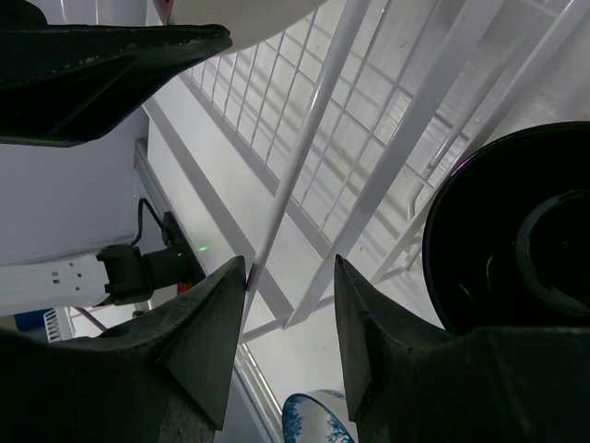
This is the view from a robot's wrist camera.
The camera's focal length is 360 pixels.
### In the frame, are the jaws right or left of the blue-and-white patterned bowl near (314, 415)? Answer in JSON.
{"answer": "left"}

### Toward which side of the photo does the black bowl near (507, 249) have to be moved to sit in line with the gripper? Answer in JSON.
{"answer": "left"}

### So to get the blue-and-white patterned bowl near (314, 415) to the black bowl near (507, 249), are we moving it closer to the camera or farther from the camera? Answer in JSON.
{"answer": "closer"}

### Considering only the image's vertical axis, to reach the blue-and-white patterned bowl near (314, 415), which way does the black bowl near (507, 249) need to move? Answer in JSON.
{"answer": "down"}

